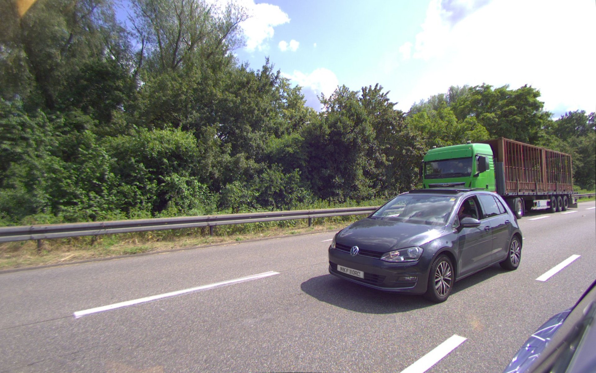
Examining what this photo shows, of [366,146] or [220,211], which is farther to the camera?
[366,146]

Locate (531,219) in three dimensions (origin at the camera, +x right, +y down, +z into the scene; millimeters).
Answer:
(11221, 1666, 14583)

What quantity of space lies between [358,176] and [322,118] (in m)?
4.09

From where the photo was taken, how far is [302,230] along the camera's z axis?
36.3ft

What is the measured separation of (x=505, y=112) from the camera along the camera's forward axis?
3566 cm

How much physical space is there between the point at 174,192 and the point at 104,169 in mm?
2548

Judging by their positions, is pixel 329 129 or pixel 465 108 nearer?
pixel 329 129

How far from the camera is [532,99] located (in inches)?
1416

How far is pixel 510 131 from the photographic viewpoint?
34219mm

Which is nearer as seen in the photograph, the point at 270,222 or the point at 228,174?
the point at 270,222

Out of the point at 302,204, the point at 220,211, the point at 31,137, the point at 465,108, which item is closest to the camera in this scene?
the point at 220,211

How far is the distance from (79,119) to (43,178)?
7.09 metres

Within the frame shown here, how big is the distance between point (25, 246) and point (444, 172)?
14724mm

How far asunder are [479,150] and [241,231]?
10479 mm

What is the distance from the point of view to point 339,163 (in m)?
17.6

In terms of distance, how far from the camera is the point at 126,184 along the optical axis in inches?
451

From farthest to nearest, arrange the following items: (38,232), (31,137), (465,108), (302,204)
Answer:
(465,108) → (31,137) → (302,204) → (38,232)

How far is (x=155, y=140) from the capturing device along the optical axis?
1208 cm

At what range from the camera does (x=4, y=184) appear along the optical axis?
1247 centimetres

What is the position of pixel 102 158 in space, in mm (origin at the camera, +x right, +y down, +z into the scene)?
(-7396, -887, 11890)

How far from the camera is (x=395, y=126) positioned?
2140 cm

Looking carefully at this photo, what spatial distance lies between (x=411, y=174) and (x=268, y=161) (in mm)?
10902

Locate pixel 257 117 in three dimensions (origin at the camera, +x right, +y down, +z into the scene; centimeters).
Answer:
(-225, -384, 1886)
